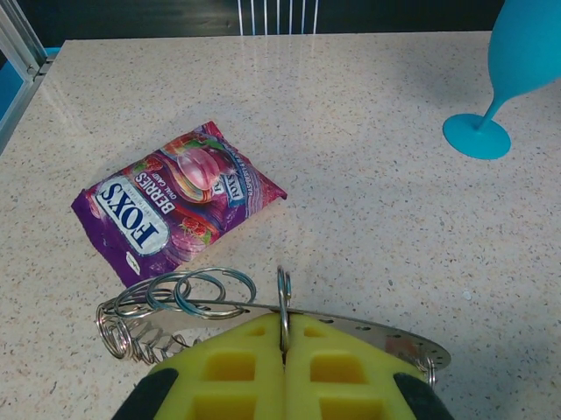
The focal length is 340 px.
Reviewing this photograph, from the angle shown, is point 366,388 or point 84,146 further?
point 84,146

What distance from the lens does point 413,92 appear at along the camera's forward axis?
0.439m

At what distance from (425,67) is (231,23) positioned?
0.943ft

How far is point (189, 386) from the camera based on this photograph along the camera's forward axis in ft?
0.198

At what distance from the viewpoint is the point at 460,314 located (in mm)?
275

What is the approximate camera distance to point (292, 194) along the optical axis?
0.344 m

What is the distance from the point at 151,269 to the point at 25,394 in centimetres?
11.9

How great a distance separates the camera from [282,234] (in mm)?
317

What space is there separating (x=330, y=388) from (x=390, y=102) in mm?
423

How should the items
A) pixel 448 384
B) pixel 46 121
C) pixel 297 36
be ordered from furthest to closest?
pixel 297 36, pixel 46 121, pixel 448 384

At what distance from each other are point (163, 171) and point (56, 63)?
12.39 inches

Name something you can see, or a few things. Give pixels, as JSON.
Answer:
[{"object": "cocktail strainer", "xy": [377, 332]}]

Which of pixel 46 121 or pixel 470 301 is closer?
pixel 470 301

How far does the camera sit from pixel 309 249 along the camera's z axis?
0.308 meters

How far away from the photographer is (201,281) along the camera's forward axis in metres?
0.291

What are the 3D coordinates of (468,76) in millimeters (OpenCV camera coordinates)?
(256, -181, 459)

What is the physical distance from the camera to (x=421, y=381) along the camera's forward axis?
61mm

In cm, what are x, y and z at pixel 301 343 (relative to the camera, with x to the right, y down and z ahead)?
(0.5, 3.0, 7.5)
